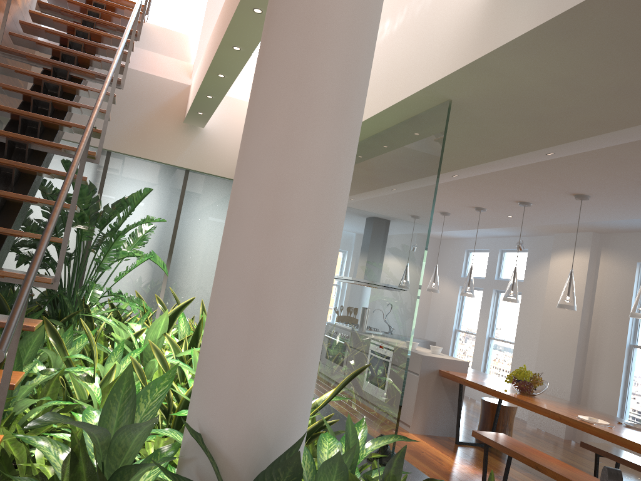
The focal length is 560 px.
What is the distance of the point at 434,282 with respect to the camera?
22.1 feet

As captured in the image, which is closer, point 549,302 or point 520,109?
point 520,109

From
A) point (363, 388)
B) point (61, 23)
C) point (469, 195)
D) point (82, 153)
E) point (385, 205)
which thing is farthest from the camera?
point (469, 195)

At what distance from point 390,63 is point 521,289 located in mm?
6594

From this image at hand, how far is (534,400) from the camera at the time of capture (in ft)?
16.1

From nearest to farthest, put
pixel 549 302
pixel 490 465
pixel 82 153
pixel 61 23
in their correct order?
pixel 82 153, pixel 61 23, pixel 490 465, pixel 549 302

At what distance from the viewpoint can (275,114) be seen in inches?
56.6

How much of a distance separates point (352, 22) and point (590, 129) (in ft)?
5.14

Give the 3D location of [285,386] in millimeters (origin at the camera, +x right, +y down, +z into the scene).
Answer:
(-89, 364, 1389)

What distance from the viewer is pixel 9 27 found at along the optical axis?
161 inches

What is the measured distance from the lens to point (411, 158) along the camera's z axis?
2.71 m

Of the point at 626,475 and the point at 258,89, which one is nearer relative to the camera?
the point at 258,89

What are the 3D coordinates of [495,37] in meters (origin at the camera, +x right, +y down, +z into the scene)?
(0.62, -0.71, 1.95)

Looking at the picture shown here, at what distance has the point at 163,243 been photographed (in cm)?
550

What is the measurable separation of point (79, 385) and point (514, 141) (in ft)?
8.06

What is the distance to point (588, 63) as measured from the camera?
192cm

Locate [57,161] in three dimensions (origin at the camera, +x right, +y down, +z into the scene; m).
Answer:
(-2.46, -0.74, 5.20)

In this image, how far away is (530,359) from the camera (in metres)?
8.10

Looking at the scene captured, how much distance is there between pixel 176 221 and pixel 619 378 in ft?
17.9

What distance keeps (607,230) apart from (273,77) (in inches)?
265

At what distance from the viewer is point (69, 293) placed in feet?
13.4

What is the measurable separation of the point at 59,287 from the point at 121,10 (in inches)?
103
